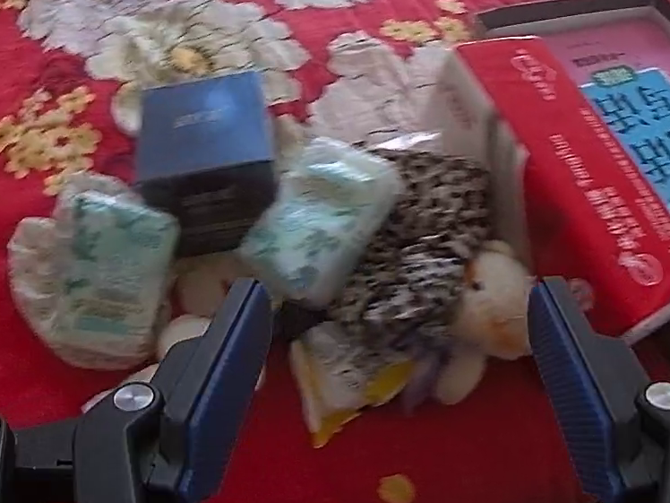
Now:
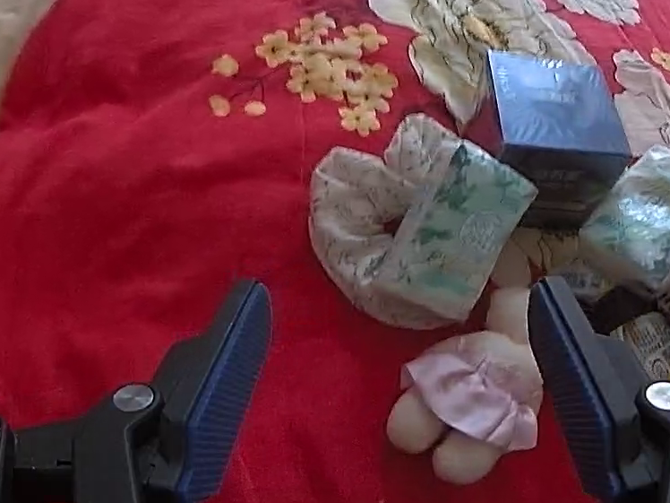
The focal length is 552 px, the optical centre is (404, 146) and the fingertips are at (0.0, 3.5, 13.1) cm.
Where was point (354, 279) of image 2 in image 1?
[47, 333]
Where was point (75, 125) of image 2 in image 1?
out of view
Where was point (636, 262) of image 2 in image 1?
[280, 273]
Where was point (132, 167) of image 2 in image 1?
out of view
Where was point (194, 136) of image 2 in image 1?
out of view
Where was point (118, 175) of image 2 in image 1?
out of view
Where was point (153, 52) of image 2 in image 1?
out of view
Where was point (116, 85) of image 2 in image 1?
out of view
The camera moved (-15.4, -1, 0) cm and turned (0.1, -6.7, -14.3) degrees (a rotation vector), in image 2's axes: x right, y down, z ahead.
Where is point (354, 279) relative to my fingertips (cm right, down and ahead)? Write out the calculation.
In image 1: (47, 333)
Lens distortion: too large to triangulate
Estimated depth ≈ 25.5 cm
Right of the camera ≈ -2.4 cm
Down from the camera ≈ 6.3 cm
From the fingertips = (right, down, depth) - fingertips = (-2.4, 6.3, 25.5) - (0.0, 3.5, 13.1) = (-2.4, 2.8, 12.4) cm
Between the fingers? no
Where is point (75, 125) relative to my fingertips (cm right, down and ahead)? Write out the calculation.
In image 1: out of view, so can't triangulate
Estimated depth ≈ 27.5 cm
Right of the camera ≈ -18.8 cm
Down from the camera ≈ -1.2 cm
From the fingertips = (right, down, depth) - fingertips = (-18.8, -1.2, 27.5) - (0.0, 3.5, 13.1) = (-18.8, -4.7, 14.4) cm
Between the fingers? no
